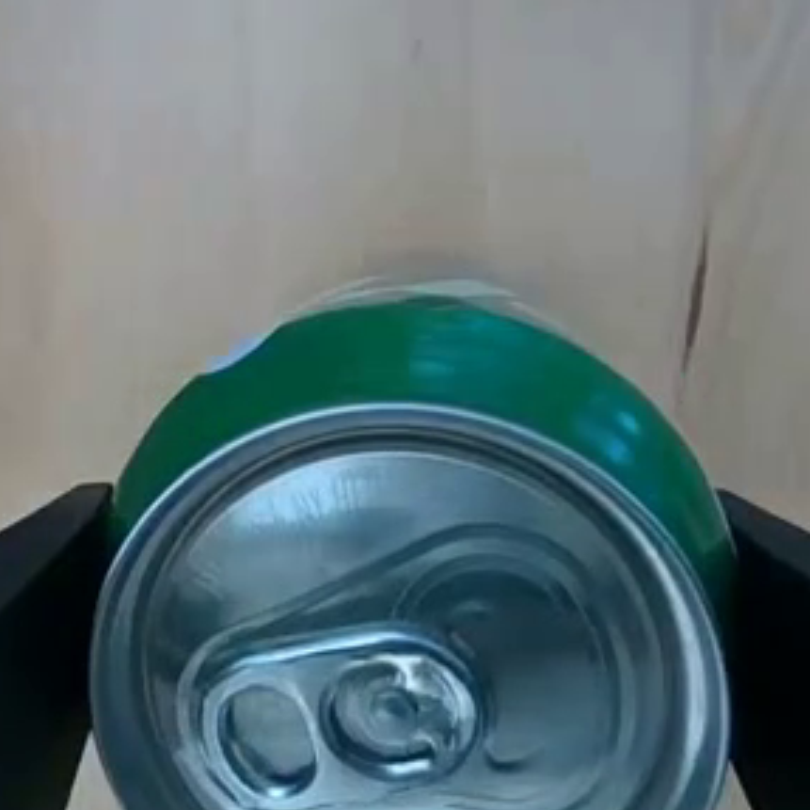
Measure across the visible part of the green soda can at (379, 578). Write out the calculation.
Real span: about 5.7 cm
Endpoints: (105, 578), (729, 578)
Apparent span = 729 - 105 = 624 px
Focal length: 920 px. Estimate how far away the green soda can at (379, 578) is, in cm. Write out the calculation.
Distance = focal length * real span / apparent span = 920 * 5.7 / 624 = 8.4 cm
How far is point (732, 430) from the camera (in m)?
0.201
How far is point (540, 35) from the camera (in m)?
0.198
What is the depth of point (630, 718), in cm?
8.1
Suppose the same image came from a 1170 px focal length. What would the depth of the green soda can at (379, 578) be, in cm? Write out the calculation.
Distance = focal length * real span / apparent span = 1170 * 5.7 / 624 = 10.7 cm
